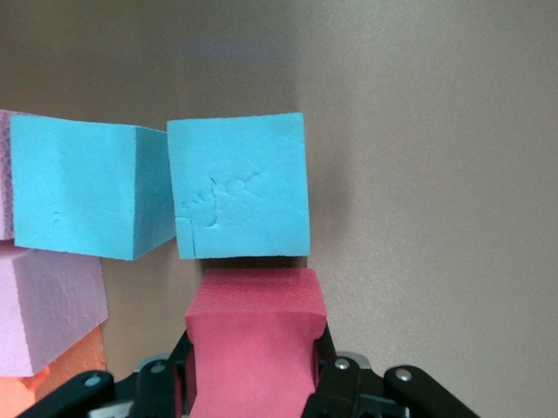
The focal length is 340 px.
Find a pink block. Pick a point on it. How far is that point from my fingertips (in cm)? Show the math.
Where the fingertips would meet: pixel (258, 333), depth ≈ 16.4 cm
Pink block: pixel (256, 321), depth ≈ 13.2 cm
Forward = object depth - fingertip depth = 13.2 - 16.4 = -3.2 cm
Right of the fingertips ≈ 0.1 cm
Down from the fingertips ≈ -1.6 cm
Distance = √(forward² + right² + down²) = √((-3.2)² + 0.1² + (-1.6)²) = 3.6 cm
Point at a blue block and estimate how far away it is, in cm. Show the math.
Position in the image: (239, 167)
Opposite edges: (235, 117), (243, 255)
Size in the image = √((243 - 235)² + (255 - 117)²) = 138 px
Real size ≈ 5.9 cm
Distance from the camera = focal length · real size / size in the image = 340 · 5.9 / 138 = 14.5 cm
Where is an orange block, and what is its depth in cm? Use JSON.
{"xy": [20, 392], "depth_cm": 16.9}
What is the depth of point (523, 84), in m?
0.184
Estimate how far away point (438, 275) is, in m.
0.203
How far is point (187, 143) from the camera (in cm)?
14.4
